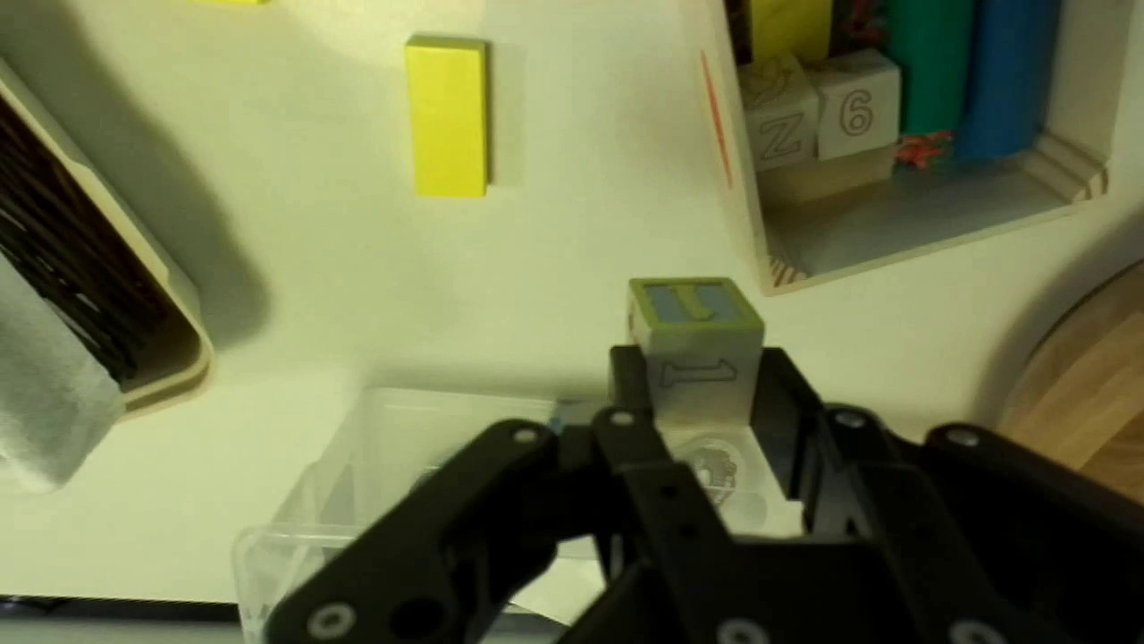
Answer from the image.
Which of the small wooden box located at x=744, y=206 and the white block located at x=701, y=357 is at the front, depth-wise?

the white block

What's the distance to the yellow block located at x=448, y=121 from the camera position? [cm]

25.9 cm

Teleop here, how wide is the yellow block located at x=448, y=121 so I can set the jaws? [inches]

1.2 in

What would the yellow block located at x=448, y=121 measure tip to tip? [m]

0.061 m

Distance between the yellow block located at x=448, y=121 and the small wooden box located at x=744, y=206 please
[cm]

12.0 cm

